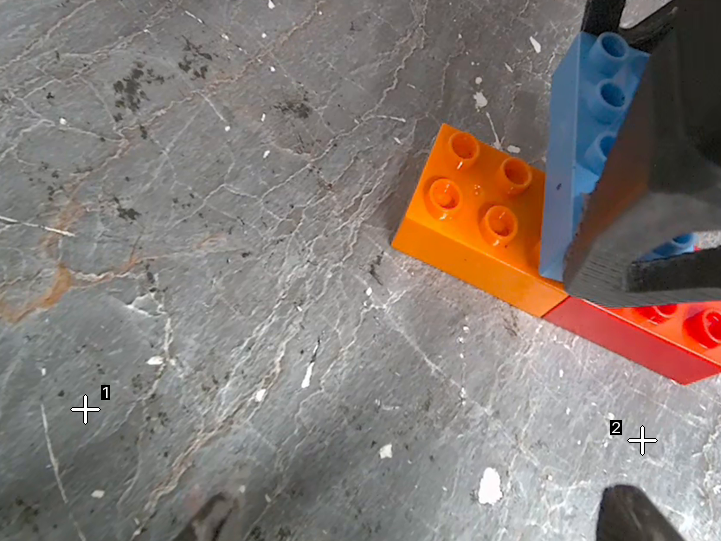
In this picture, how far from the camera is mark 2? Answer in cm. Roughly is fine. 16 centimeters
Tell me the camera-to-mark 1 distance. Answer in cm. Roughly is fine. 14 centimeters
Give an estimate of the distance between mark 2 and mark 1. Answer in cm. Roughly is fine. 14 centimeters
